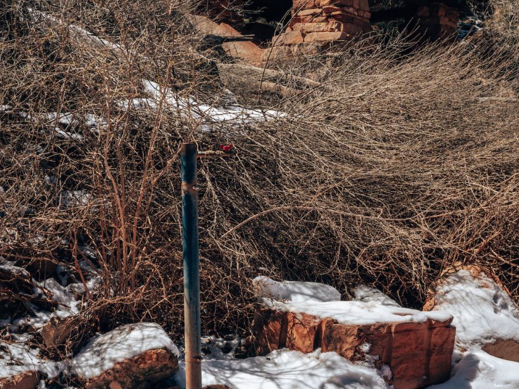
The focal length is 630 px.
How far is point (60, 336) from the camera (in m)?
3.461
